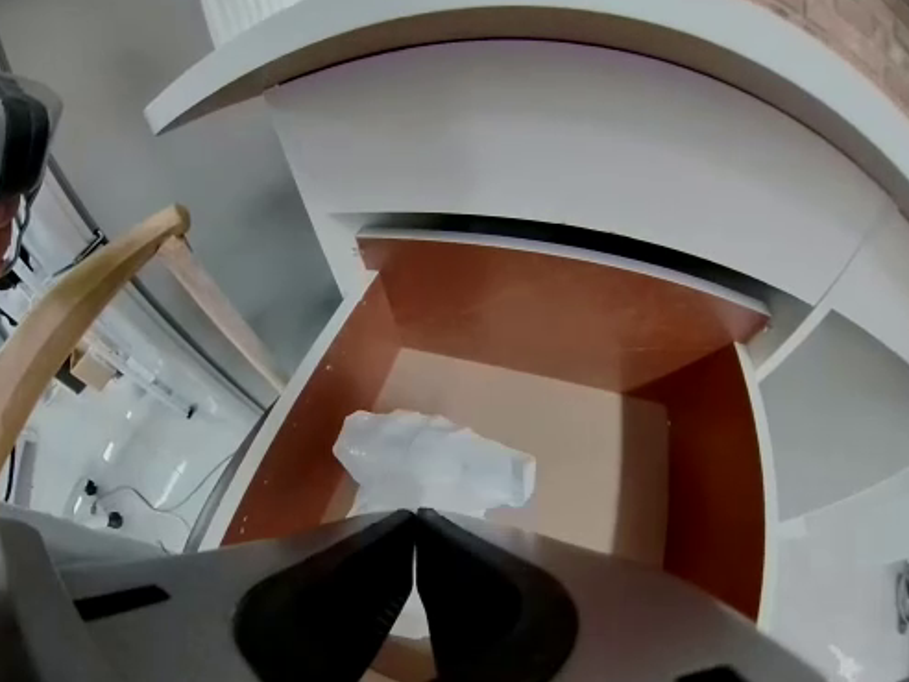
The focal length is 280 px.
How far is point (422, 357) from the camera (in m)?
0.28
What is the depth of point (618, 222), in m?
0.10
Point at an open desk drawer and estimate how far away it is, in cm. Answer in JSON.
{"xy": [658, 372], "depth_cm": 18.7}
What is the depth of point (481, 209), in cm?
12.3
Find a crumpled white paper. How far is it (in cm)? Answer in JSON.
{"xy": [433, 459], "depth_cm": 12.6}
